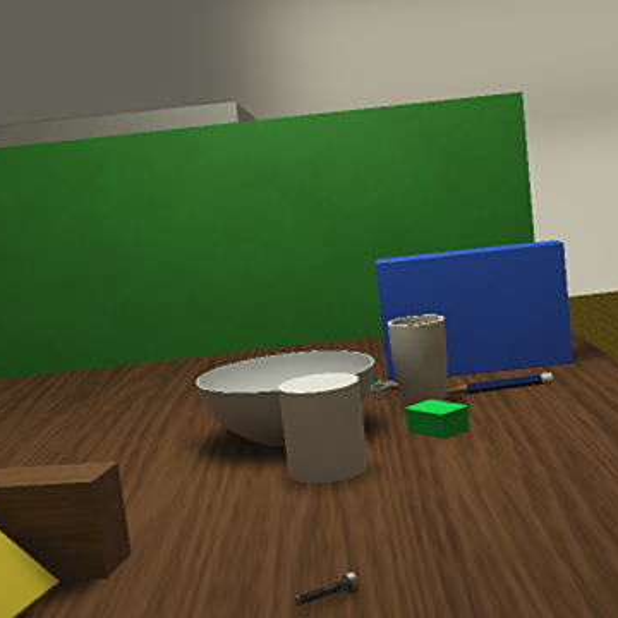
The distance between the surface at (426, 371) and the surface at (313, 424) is 17.7 cm.
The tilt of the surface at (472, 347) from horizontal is 90 deg.
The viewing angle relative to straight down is 82 deg.
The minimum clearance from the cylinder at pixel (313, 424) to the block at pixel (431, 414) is 6.5 cm.
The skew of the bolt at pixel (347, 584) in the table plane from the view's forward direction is 65 deg.
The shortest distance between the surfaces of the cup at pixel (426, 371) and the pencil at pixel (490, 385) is 1.2 cm.
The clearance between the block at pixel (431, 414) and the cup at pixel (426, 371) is 3.8 cm.
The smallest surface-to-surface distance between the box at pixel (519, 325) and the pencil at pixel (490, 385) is 6.4 cm.
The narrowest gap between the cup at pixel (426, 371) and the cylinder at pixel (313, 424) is 11.8 cm.
